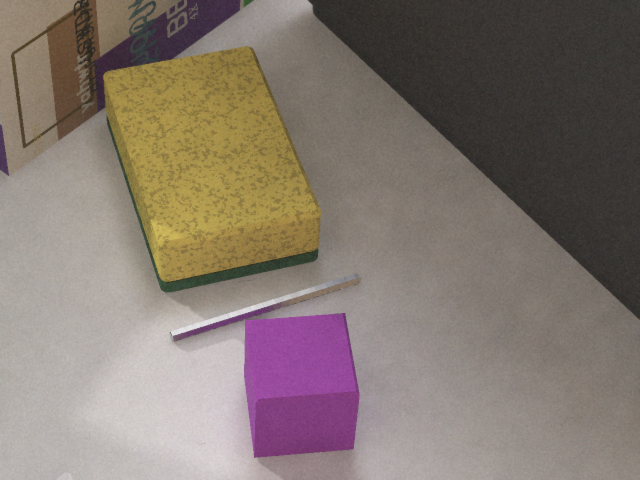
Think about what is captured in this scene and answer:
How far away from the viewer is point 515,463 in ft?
2.024

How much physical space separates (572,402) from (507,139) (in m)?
0.110

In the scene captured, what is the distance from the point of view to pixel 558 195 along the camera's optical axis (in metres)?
0.657

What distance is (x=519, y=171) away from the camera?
67.6 cm

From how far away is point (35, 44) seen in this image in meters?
0.662

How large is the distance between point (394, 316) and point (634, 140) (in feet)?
0.439

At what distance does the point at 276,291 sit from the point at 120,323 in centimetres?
6.4

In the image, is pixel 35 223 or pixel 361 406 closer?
pixel 361 406

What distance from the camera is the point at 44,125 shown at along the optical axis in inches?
27.46

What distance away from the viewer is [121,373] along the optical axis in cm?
63.5

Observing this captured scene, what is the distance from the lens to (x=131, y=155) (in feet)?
2.196

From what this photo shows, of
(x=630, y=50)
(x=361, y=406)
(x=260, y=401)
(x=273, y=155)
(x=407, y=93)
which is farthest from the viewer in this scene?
(x=407, y=93)

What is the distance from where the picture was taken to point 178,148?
0.671 m

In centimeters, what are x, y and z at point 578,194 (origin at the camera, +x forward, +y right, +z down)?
(64.0, 10.0, -1.8)

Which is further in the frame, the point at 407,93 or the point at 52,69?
the point at 407,93

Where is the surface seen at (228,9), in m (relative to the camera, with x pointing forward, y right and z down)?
(0.763, -0.042, -0.107)

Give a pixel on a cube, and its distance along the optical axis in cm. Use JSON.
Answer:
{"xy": [300, 385], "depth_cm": 59.0}

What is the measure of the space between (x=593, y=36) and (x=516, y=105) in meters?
0.089
